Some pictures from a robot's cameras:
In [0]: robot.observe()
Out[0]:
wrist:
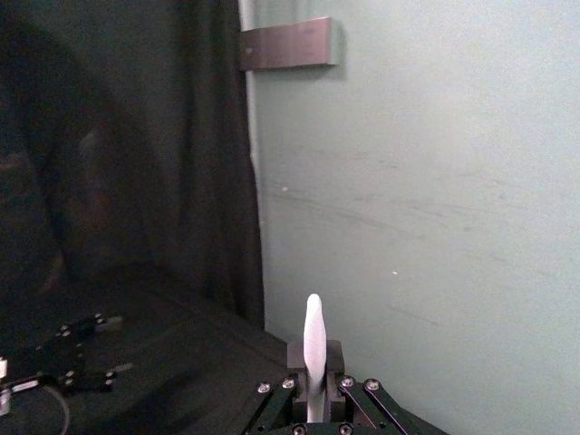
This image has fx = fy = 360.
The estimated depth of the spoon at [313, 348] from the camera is 14.6 cm.
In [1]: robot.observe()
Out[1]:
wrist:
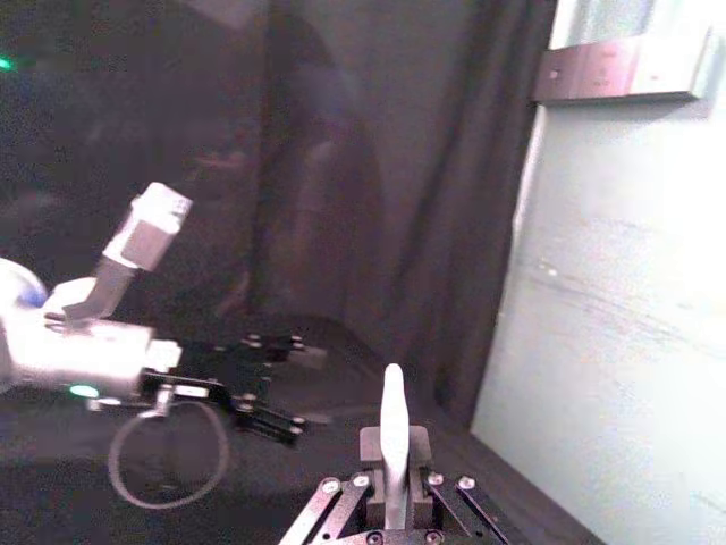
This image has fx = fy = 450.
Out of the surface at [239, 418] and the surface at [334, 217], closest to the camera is the surface at [239, 418].
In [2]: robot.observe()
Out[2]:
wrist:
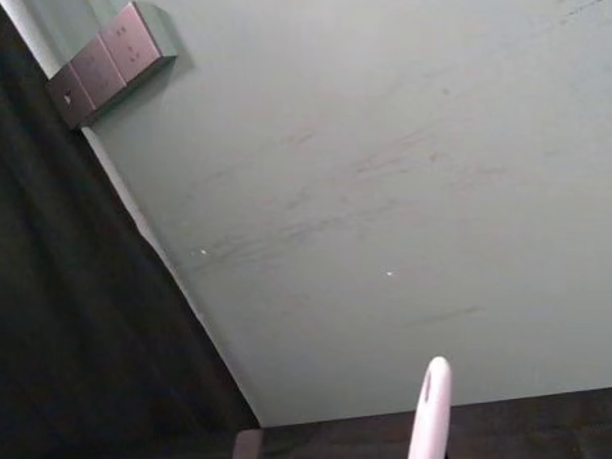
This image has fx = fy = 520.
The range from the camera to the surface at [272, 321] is 93.0 cm.
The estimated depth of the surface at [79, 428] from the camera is 89.7 cm.
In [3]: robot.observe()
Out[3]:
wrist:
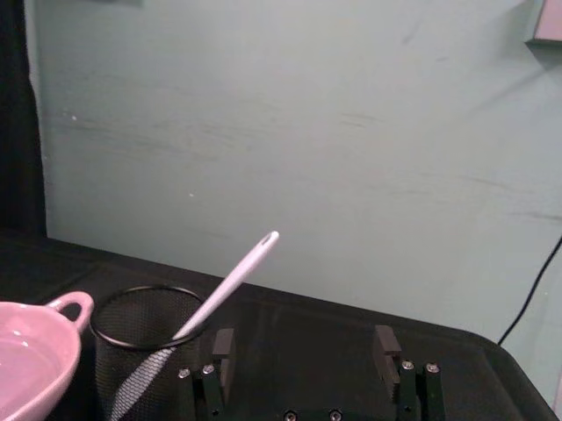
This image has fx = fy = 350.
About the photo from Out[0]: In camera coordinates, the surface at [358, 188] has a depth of 80.8 cm.
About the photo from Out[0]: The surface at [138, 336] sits 65.7 cm from the camera.
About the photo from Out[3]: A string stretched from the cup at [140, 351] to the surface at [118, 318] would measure 5.1 cm.
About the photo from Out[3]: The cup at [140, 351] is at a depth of 24.7 cm.
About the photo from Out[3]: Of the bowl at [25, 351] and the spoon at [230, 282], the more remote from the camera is the bowl.
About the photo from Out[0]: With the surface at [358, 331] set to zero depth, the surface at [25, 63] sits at -23.9 cm.
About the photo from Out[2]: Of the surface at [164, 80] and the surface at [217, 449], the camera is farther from the surface at [164, 80].
